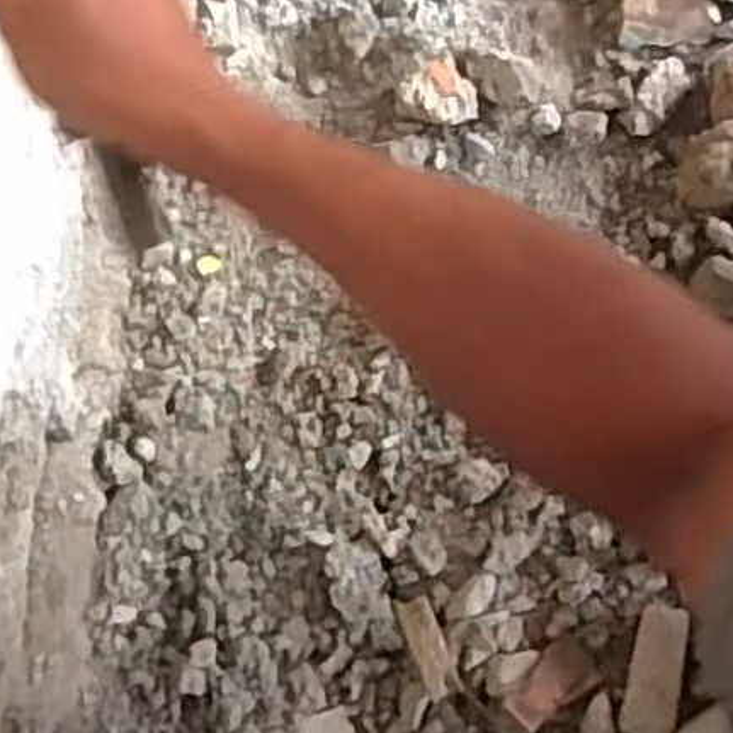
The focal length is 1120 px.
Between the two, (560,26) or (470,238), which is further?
(560,26)

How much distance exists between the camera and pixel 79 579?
0.708 metres

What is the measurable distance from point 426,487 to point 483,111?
0.246m

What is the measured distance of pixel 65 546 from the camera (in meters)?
0.707

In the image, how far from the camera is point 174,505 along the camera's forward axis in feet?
2.383

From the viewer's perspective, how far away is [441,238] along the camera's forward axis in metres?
0.371

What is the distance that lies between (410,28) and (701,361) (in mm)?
475

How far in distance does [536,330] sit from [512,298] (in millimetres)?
13

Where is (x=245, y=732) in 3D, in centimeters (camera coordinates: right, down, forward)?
(-6.6, 20.9, 69.2)

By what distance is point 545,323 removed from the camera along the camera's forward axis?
354 mm

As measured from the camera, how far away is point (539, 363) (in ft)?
1.171

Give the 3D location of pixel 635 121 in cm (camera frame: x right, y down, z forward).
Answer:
(17.6, -16.1, 70.6)

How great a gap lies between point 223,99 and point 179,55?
24 mm

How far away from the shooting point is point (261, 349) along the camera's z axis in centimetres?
73.9

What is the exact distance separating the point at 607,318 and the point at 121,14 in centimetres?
21.1

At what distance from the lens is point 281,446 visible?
72.9cm

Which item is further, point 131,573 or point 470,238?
point 131,573

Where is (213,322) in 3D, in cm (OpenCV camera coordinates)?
(-9.5, -3.0, 73.8)

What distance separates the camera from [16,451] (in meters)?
0.663

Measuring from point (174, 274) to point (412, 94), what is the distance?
7.51 inches
